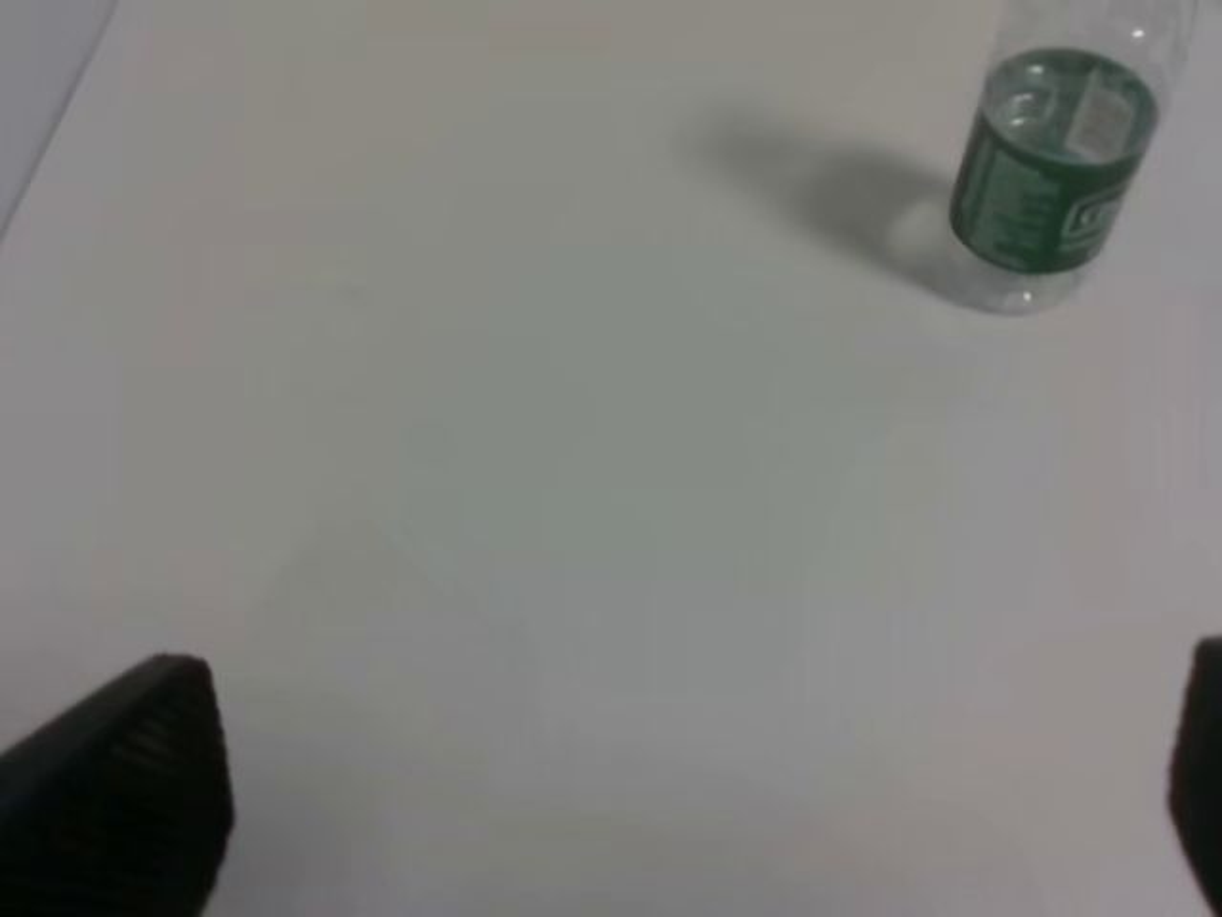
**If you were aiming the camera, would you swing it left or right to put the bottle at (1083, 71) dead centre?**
right

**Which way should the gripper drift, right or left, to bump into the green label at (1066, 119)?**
right

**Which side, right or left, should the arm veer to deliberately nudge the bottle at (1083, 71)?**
right

